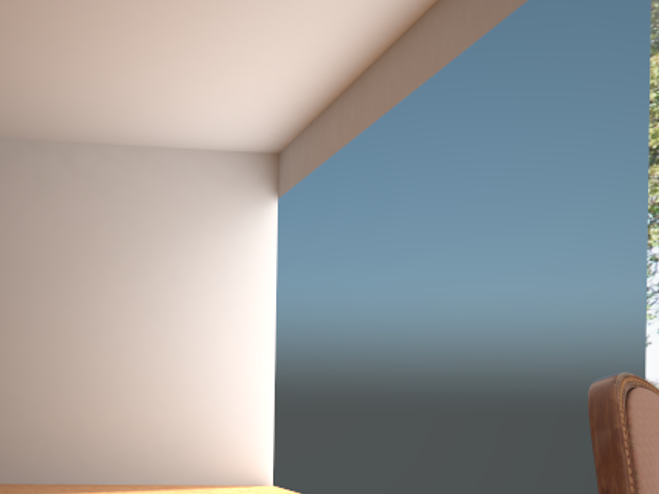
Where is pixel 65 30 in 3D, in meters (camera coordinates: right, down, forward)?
(-2.18, -1.78, 11.51)

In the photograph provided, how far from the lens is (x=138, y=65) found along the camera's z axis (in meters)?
12.6

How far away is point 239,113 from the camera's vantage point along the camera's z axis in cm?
1455

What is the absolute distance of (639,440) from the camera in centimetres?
205

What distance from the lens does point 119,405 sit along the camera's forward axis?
15.9 meters

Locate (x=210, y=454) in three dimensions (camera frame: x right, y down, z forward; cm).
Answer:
(-141, 246, 1608)

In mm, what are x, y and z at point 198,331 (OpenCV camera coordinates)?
(-1561, 1000, 16222)

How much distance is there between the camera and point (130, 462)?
625 inches

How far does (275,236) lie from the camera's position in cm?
1658

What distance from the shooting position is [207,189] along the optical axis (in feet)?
54.0

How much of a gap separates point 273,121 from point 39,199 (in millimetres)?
3082

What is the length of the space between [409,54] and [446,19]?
955 millimetres

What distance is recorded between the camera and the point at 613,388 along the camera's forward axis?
6.89 feet

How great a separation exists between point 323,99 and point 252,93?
0.73 m

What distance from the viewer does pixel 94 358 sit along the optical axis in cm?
1591
